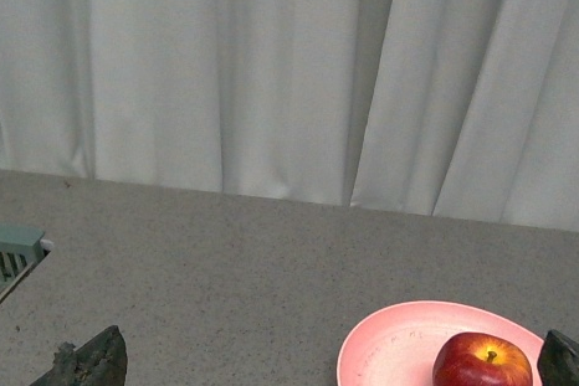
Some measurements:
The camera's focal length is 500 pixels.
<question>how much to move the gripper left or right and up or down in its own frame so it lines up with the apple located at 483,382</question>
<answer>0.146 meters to the right, 0.210 meters down</answer>
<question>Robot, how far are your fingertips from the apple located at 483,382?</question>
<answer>0.326 meters</answer>
